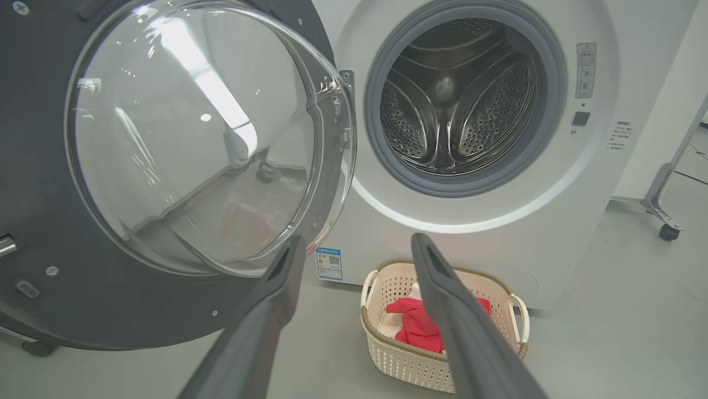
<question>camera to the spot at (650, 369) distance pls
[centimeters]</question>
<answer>50 cm.</answer>
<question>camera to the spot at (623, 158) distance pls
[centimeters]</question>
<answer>43 cm.</answer>
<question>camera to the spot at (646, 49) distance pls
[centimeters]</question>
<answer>36 cm.</answer>
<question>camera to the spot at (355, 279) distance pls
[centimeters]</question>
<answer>66 cm.</answer>
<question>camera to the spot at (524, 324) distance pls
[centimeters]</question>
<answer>44 cm.</answer>
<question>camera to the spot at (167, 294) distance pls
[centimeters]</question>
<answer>25 cm.</answer>
